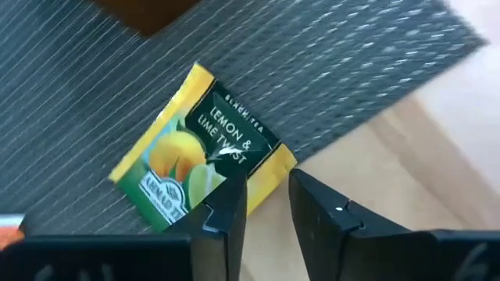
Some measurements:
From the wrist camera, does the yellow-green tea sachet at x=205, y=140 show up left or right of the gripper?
Left.

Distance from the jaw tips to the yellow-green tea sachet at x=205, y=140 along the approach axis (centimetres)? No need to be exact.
Roughly 2 cm.

